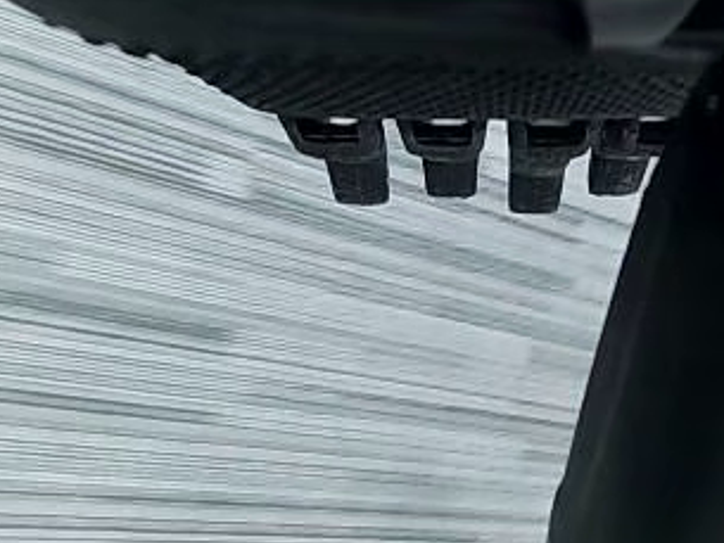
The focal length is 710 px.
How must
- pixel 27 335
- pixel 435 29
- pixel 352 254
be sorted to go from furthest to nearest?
pixel 352 254 > pixel 27 335 > pixel 435 29

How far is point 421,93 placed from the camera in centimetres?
7.2

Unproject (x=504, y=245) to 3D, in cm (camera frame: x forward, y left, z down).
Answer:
(76.8, -15.6, -2.9)

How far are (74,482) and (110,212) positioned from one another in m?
0.206

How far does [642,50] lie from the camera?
0.051m

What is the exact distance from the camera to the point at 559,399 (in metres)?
0.776

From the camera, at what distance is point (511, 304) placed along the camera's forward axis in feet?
2.501

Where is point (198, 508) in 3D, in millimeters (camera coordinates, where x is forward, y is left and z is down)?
(593, 129, 192)

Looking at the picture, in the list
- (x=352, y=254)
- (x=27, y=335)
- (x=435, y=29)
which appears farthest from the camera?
(x=352, y=254)

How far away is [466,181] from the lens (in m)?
0.180

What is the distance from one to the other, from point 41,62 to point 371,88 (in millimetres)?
589

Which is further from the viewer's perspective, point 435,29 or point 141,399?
point 141,399

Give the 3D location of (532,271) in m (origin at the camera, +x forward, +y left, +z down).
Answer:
(0.781, -0.192, -0.001)

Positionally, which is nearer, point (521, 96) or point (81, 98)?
point (521, 96)

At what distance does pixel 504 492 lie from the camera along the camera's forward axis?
0.726 meters

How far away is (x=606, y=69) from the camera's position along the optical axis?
57 mm

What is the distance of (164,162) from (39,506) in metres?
0.277

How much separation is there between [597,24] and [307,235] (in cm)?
62.1

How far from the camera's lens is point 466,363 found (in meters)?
0.725

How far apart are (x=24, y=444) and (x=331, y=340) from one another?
24.4 centimetres

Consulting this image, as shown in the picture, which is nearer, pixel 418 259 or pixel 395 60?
pixel 395 60

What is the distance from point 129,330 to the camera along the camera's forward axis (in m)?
0.591

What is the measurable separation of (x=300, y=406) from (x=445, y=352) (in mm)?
161
